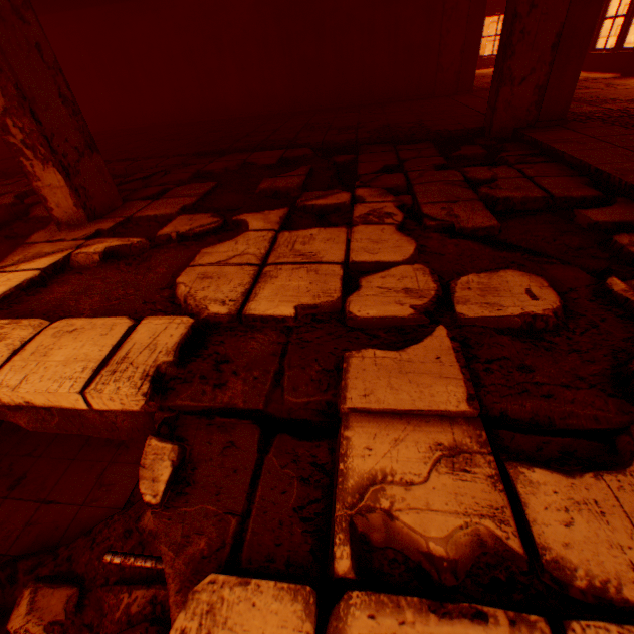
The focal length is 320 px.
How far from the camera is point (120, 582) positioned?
3.03m

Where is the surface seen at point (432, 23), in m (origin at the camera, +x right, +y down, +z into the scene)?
(2.75, -6.98, 7.64)

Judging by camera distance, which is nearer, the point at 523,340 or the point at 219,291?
the point at 523,340

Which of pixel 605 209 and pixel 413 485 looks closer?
pixel 413 485

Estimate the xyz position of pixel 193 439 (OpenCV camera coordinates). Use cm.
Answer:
(-50, 50, 130)

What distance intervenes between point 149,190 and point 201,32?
23.3ft

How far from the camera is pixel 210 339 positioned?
5.77 ft

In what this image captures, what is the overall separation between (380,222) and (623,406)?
181 cm

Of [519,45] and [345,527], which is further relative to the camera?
[519,45]

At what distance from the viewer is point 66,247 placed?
2.70 metres

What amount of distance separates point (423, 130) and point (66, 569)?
718 cm

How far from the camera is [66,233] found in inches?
120

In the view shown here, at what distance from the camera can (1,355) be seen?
1667mm

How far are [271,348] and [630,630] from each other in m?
1.42

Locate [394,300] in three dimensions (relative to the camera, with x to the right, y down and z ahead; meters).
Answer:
(0.42, -0.09, 1.75)

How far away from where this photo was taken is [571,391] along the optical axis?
129cm

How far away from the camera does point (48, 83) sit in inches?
110

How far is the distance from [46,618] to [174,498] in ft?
10.2

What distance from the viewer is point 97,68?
898cm

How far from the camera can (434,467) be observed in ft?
3.51

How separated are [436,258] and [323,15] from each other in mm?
8902

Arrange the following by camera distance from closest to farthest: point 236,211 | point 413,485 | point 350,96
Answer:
point 413,485, point 236,211, point 350,96

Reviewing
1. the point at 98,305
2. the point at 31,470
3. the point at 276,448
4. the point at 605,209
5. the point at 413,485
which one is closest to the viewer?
the point at 413,485
